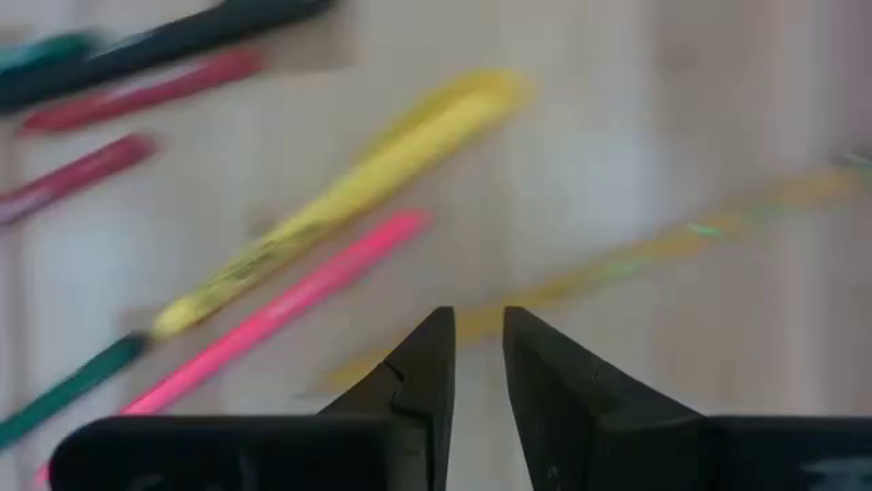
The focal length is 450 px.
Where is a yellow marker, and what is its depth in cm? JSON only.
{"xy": [477, 101], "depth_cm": 13.2}
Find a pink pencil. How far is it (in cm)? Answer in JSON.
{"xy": [346, 266], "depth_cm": 13.9}
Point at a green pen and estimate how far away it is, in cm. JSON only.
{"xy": [71, 45], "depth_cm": 14.7}
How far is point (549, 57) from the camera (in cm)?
13.2
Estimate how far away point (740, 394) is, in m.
0.127
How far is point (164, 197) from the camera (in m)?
0.149
